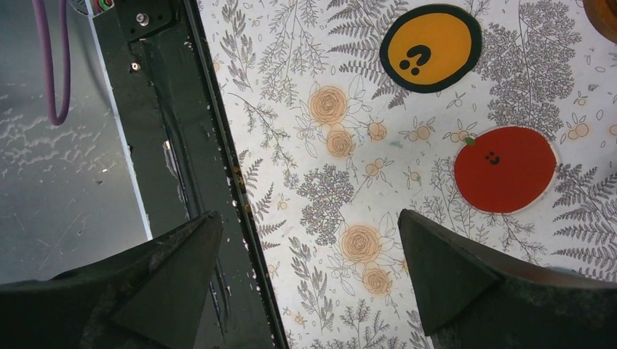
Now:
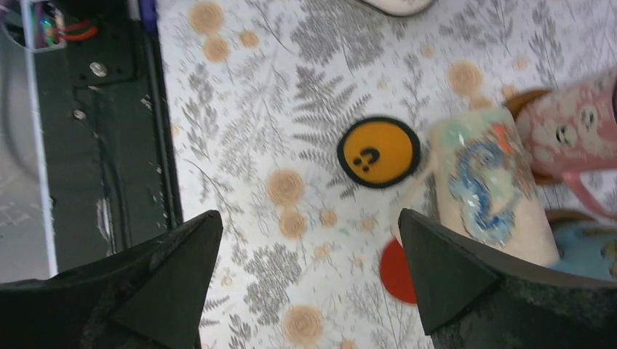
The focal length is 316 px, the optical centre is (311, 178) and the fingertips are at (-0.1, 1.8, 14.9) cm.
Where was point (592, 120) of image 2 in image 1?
out of view
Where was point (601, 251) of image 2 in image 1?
out of view
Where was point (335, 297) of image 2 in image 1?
[392, 214]
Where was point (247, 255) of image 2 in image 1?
[298, 179]
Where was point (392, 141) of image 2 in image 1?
[445, 33]
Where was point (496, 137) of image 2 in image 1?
out of view
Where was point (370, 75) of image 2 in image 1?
out of view
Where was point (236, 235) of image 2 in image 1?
[286, 160]
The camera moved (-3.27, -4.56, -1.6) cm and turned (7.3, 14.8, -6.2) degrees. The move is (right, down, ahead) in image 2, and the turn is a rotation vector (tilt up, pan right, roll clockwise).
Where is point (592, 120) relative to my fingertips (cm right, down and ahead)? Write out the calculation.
In image 1: out of view, so can't triangulate
Depth ≈ 24.2 cm
Right of the camera ≈ 21.9 cm
Down from the camera ≈ -4.5 cm
From the fingertips = (right, down, depth) - fingertips = (21.9, -4.5, 24.2) - (-0.1, 1.8, 14.9) = (22.0, -6.3, 9.3) cm
Would closing now pinch that exact spot? no
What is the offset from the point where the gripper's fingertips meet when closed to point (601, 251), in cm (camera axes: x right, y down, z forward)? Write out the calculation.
In image 1: out of view, so can't triangulate
Depth ≈ 25.1 cm
Right of the camera ≈ 23.4 cm
Down from the camera ≈ 5.9 cm
From the fingertips = (right, down, depth) - fingertips = (23.4, 5.9, 25.1) - (-0.1, 1.8, 14.9) = (23.5, 4.1, 10.2) cm
Would closing now pinch that exact spot? no
